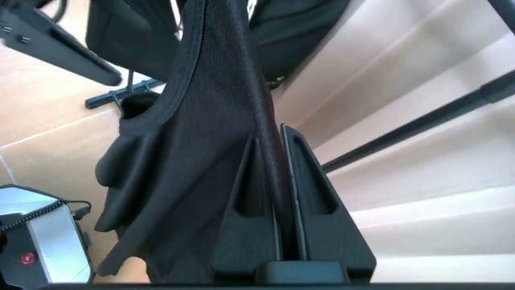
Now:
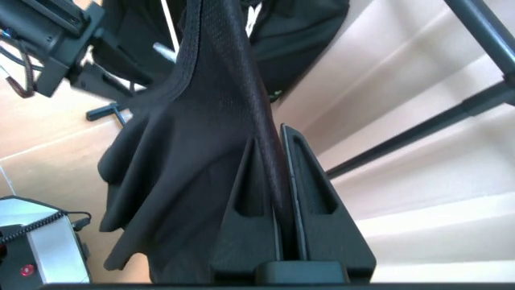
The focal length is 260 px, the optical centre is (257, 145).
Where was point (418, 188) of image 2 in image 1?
[424, 179]
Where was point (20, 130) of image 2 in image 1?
[18, 118]
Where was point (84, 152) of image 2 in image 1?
[83, 141]
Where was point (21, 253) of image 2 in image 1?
[21, 241]
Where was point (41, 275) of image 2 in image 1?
[42, 263]
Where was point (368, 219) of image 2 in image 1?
[372, 209]
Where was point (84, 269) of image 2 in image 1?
[85, 258]
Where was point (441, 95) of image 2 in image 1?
[453, 81]
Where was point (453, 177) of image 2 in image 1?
[461, 168]
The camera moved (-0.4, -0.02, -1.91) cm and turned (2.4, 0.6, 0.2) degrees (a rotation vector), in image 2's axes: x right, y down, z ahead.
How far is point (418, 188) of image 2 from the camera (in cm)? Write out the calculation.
In image 1: (424, 179)
Lens distortion: small
With the camera's turn undone = (424, 179) rotated by (-2.4, -0.6, -0.2) degrees = (421, 189)
Parallax in x = 421 - 418 = 3 px, too small to triangulate
Estimated depth ≈ 60.4 cm
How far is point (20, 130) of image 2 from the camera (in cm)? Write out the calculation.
In image 1: (18, 118)
Lens distortion: small
With the camera's turn undone = (18, 118) rotated by (-2.4, -0.6, -0.2) degrees = (14, 130)
Parallax in x = 14 - 20 = -6 px, too small to triangulate
Estimated depth ≈ 93.7 cm
